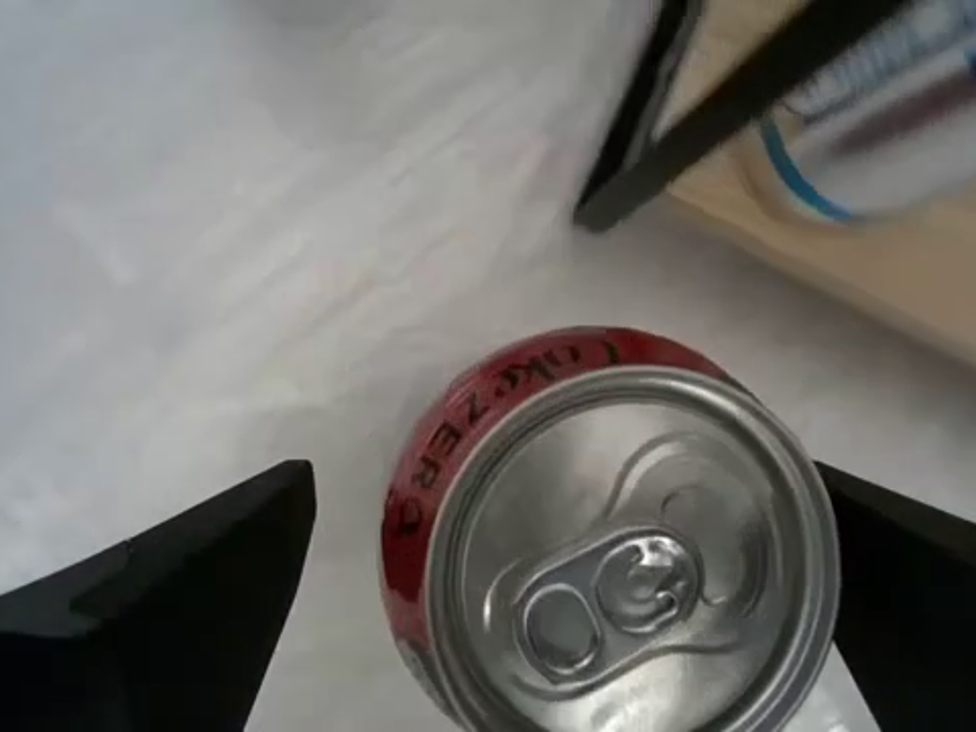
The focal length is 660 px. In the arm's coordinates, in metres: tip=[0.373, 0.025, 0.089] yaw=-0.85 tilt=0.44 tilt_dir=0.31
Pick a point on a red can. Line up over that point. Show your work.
Red can: pixel (617, 539)
Spot straight below the gripper: (542, 486)
Error right in the picture: about 0.002 m
Error up in the picture: about -0.003 m
Picture right, in the arm's axes = (cos(yaw), sin(yaw)) = (cos(-0.85), sin(-0.85)) = (0.660, -0.751)
Picture up, in the arm's axes = (-sin(yaw), cos(yaw)) = (0.751, 0.660)
Move = error right * picture right + error up * picture up = 0.002 * (0.660, -0.751) + (-0.003) * (0.751, 0.660) = (-0.001, -0.003) m
Target = tip + move = (0.373, 0.025) + (-0.001, -0.003) = (0.372, 0.022) m
Length of the move = sqrt((-0.001)^2 + (-0.003)^2) = 0.003 m
Already lined up (within 0.02 m)? 0.003 < 0.02, so yes
